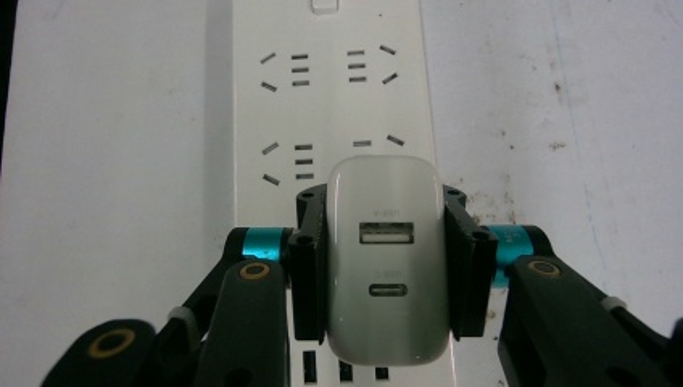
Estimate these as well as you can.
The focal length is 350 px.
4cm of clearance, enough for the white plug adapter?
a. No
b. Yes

b

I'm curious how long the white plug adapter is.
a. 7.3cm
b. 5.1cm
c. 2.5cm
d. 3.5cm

b

